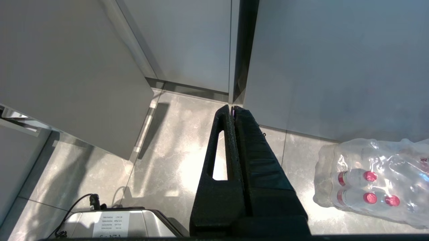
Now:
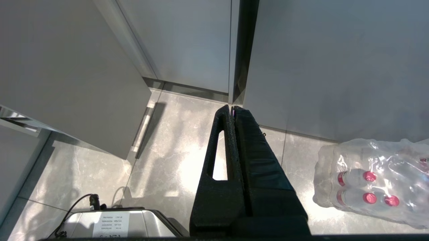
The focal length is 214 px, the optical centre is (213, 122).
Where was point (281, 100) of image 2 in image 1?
[282, 100]
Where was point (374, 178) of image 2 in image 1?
[375, 178]
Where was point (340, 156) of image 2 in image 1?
[341, 155]
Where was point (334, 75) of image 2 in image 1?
[335, 75]
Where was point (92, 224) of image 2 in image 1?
[92, 224]
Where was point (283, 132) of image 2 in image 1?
[283, 132]
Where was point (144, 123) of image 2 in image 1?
[146, 123]
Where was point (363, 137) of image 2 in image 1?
[363, 136]
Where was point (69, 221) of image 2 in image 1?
[69, 220]
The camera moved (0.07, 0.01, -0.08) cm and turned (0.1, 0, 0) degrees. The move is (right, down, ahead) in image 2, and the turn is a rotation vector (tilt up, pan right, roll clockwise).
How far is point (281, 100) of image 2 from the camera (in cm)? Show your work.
Same point in image 1: (282, 100)
Lens distortion: small
Without the rotation = (282, 100) rotated by (-0.1, 0, 0) degrees = (282, 100)
Parallax in x = 282 − 281 = 1 px, too small to triangulate
Estimated depth ≈ 66.1 cm
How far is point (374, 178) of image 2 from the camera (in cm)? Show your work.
Same point in image 1: (375, 178)
Lens distortion: small
Without the rotation = (375, 178) rotated by (-0.1, 0, 0) degrees = (375, 178)
Parallax in x = 375 − 374 = 1 px, too small to triangulate
Estimated depth ≈ 65.4 cm
